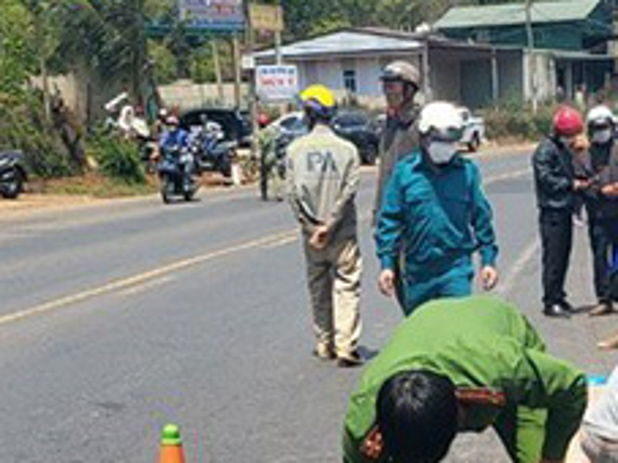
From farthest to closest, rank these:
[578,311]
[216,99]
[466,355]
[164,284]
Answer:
[216,99], [164,284], [578,311], [466,355]

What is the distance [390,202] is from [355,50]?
1782 inches

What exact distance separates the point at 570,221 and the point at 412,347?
7266 millimetres

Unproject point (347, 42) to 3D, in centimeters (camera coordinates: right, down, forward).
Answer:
(166, -790, 5247)

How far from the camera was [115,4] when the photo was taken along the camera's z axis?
120 feet

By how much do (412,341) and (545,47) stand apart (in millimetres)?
70480

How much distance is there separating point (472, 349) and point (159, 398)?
4520mm

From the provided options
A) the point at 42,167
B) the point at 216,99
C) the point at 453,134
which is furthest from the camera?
the point at 216,99

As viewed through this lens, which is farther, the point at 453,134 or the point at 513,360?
the point at 453,134

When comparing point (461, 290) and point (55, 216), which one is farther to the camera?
point (55, 216)

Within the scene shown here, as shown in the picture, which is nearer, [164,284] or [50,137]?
[164,284]

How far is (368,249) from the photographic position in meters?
15.3

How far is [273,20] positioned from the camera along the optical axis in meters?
47.4

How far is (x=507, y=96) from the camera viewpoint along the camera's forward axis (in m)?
59.6

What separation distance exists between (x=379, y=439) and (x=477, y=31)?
7416cm

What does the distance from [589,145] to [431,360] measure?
7576 mm

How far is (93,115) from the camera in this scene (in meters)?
39.4

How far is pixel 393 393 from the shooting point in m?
3.25

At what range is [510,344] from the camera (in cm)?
358

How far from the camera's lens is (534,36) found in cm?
7374

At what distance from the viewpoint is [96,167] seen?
33.1 metres

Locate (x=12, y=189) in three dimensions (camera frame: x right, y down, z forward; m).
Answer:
(-6.12, -0.85, 27.19)

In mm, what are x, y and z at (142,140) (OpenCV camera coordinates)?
(-4275, -2367, 33648)
